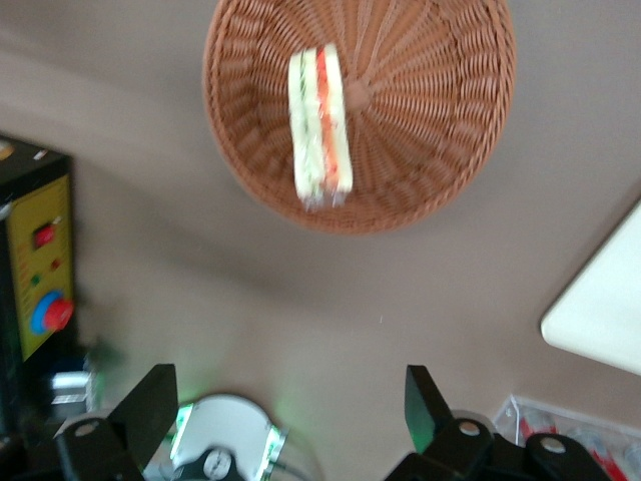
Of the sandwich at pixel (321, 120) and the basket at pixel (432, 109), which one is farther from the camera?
basket

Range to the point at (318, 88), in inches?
14.0

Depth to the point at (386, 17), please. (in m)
0.375

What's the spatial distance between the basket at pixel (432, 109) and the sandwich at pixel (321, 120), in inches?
5.4

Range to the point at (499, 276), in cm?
51.8

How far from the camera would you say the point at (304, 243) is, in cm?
51.5

